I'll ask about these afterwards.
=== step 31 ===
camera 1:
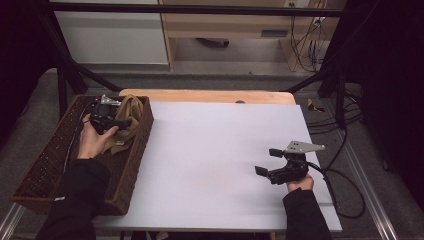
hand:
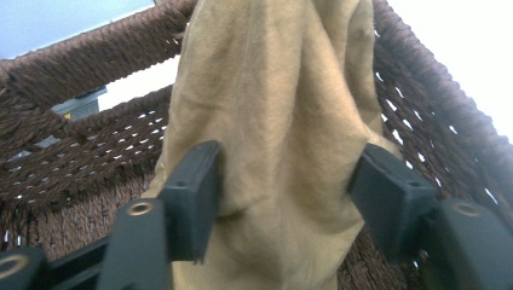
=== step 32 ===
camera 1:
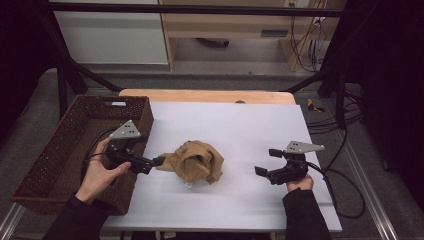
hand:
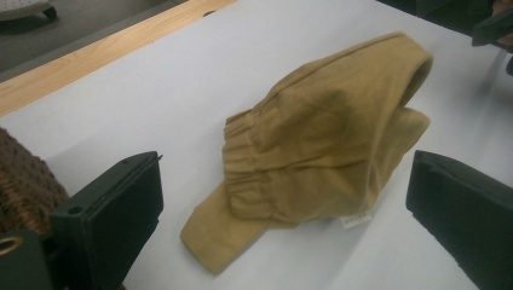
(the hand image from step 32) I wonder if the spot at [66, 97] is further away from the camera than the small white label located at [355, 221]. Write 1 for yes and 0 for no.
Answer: 1
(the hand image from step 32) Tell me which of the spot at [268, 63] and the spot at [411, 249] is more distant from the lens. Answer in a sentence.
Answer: Of the spot at [268, 63] and the spot at [411, 249], the more distant from the viewpoint is the spot at [268, 63].
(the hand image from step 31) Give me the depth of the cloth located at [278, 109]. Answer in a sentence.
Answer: The distance between the lens and the cloth located at [278, 109] is 7 cm.
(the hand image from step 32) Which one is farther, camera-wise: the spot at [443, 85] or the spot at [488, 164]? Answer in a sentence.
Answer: Of the two, the spot at [443, 85] and the spot at [488, 164], the farther is the spot at [443, 85].
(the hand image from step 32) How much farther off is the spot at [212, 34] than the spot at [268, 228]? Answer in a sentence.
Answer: Seen from the camera, the spot at [212, 34] lies further off than the spot at [268, 228] by about 18 cm.
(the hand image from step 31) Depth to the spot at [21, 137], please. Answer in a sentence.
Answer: The distance from the camera to the spot at [21, 137] is 15 cm.
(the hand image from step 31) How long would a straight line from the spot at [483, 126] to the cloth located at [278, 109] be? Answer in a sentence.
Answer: In the real scene, the spot at [483, 126] and the cloth located at [278, 109] are separated by 7 cm, point to point.
